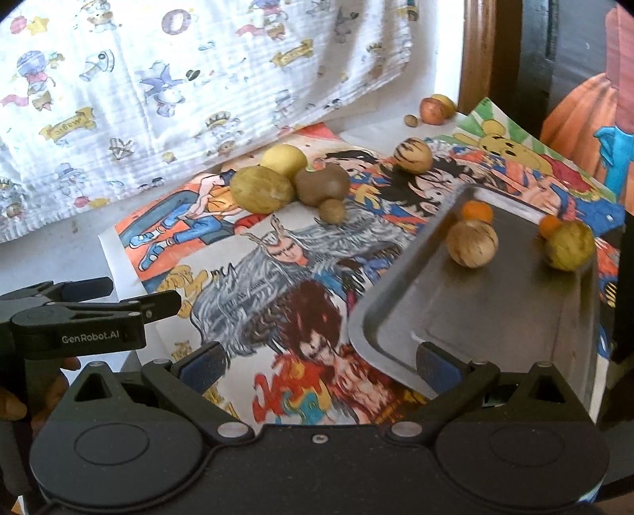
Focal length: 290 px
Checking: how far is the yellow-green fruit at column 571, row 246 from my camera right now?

around 215mm

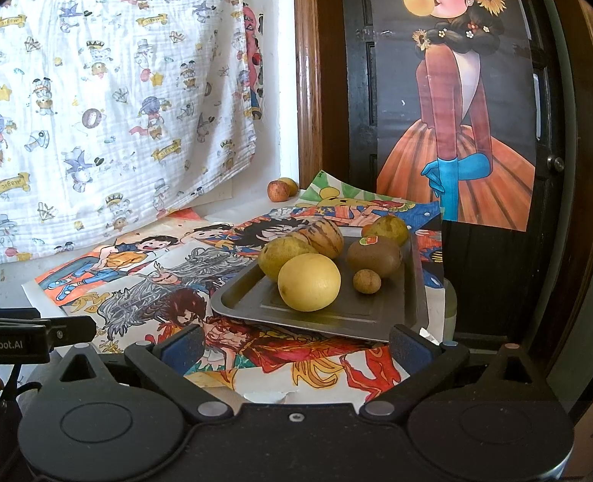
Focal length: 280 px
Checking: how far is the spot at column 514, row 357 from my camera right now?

around 64mm

